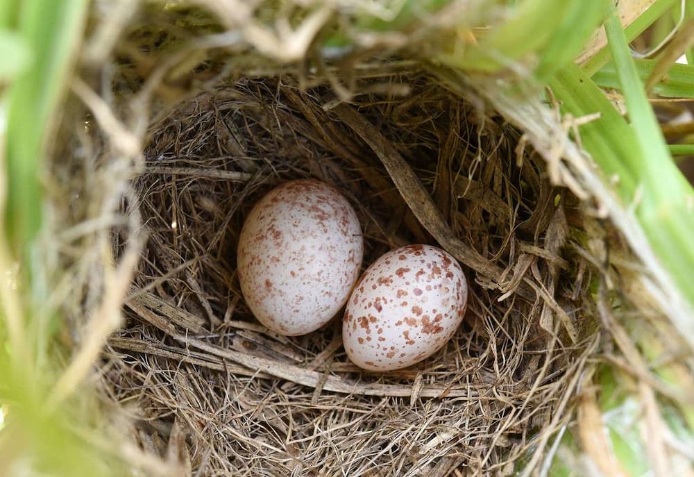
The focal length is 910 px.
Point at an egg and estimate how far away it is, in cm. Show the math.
Pixel: (299, 255)
Endpoints: (282, 333), (316, 180)
Size in pixels = sqrt((316 - 282)^2 + (333 - 180)^2) = 157 px
True size: about 1.7 cm
Depth = focal length * true size / size in pixels = 910 * 1.7 / 157 = 9.9 cm
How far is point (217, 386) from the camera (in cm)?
9.8
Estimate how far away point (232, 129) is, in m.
0.102
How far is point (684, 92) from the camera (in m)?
0.092
